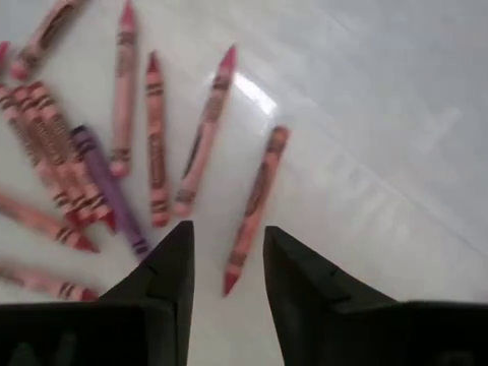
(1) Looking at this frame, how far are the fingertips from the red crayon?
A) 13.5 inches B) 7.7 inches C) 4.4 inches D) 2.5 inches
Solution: D
